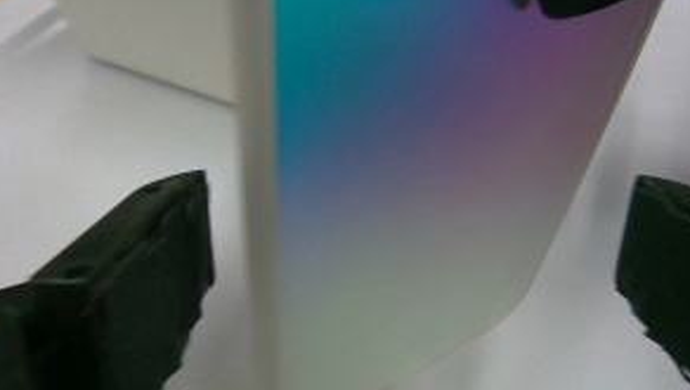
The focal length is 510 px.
1. What's the distance from my viewpoint to the point at column 76, row 221, in cm? Leave out the unit.
24.2
2. Range to the point at column 86, row 138, in cm? Leave out the unit.
27.3
3. The point at column 655, row 39 vs the point at column 190, row 29: is the first one farther from the camera?
yes
